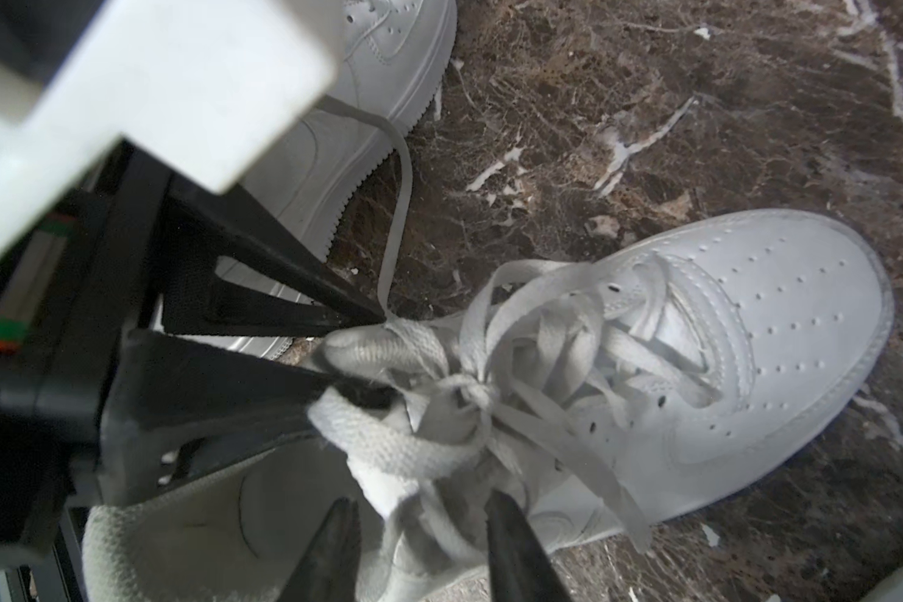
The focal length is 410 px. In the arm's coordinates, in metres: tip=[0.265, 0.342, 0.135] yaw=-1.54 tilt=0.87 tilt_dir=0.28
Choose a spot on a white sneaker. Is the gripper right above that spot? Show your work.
White sneaker: at (655, 417)
Spot straight below the gripper: (427, 512)
Offset right in the picture ≈ 0.067 m
Offset up in the picture ≈ 0.024 m
Picture right, in the arm's axes = (cos(yaw), sin(yaw)) = (cos(-1.54), sin(-1.54)) = (0.031, -1.000)
Picture up, in the arm's axes = (-sin(yaw), cos(yaw)) = (1.000, 0.031)
Move = offset right × picture right + offset up × picture up = 0.067 × (0.031, -1.000) + 0.024 × (1.000, 0.031) = (0.026, -0.066) m
Goal = tip + move = (0.265, 0.342) + (0.026, -0.066) = (0.291, 0.276) m
Distance to move = √(0.026² + (-0.066)²) = 0.071 m
Lined up (within 0.02 m)? 0.071 ≥ 0.02, so no
